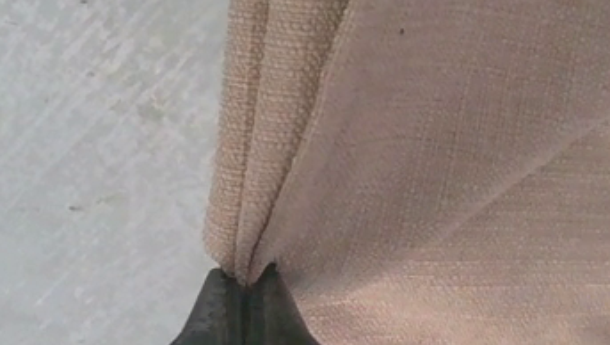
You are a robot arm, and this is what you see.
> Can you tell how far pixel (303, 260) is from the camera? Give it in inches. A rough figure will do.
6 in
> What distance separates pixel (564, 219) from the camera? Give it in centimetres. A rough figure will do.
18 cm
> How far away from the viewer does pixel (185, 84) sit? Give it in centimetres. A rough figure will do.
18 cm
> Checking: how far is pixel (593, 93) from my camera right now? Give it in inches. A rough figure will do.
6 in
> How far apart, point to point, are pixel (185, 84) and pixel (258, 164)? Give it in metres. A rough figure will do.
0.06 m
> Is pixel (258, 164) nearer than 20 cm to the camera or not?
Yes
